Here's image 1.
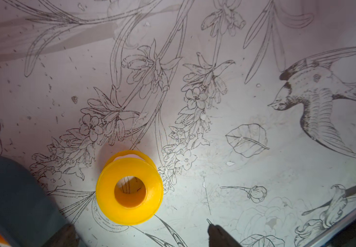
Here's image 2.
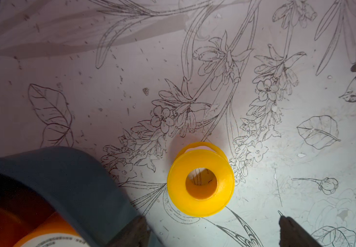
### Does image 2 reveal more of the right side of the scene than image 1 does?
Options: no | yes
no

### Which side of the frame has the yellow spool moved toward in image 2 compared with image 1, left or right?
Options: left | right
right

